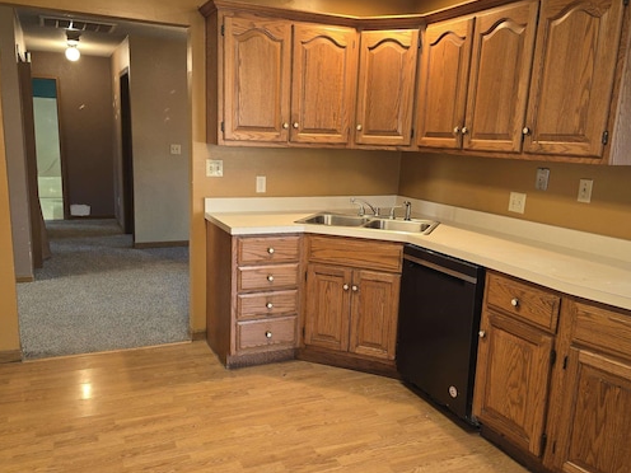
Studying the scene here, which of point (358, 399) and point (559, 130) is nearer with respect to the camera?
point (559, 130)

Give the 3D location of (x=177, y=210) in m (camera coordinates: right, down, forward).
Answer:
(-1.68, -0.31, 6.51)

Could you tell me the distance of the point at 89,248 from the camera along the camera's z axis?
249 inches

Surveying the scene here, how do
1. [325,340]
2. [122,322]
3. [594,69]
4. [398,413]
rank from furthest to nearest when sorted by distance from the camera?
[122,322]
[325,340]
[398,413]
[594,69]

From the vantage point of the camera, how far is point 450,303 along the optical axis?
268 centimetres

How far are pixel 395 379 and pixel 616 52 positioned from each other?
202cm

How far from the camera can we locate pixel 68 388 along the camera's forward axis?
2.92 meters

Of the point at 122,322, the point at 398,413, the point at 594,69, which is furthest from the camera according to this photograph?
the point at 122,322

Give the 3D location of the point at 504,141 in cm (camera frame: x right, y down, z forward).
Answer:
(97, -48, 278)

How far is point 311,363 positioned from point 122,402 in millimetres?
1155

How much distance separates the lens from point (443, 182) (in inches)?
145

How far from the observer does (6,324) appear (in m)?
3.17

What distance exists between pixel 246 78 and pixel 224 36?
26 centimetres

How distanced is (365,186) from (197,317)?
5.07 ft

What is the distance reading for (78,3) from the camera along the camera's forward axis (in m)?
3.06

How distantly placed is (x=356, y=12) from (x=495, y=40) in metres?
1.25

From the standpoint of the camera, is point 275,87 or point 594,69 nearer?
point 594,69

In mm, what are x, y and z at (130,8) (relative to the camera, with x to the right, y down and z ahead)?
(-1086, -1337, 3170)

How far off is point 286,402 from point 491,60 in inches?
82.6

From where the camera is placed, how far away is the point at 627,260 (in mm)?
2532

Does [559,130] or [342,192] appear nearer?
[559,130]

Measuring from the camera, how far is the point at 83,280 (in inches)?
197

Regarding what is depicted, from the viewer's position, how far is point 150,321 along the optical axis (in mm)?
3992
